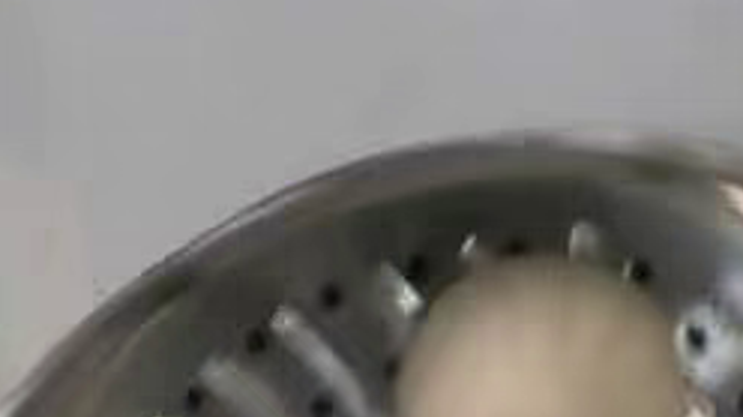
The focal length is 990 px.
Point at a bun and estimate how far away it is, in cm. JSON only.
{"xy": [540, 406], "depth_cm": 23.6}
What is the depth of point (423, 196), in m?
0.264
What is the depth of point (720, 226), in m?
0.275
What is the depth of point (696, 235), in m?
0.277
